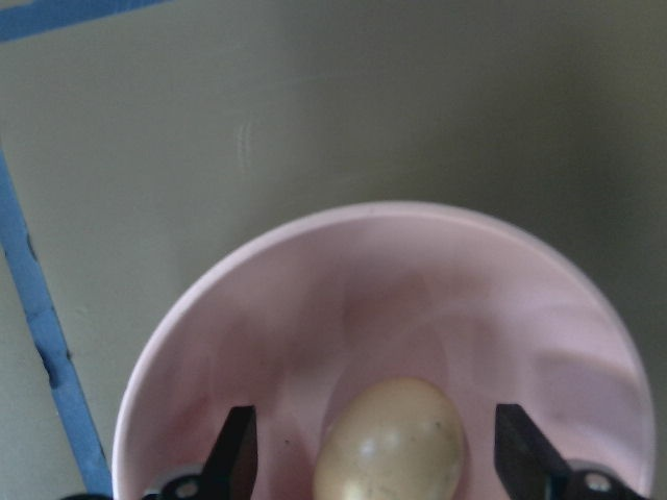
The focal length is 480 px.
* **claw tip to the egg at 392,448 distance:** 1.8 cm.
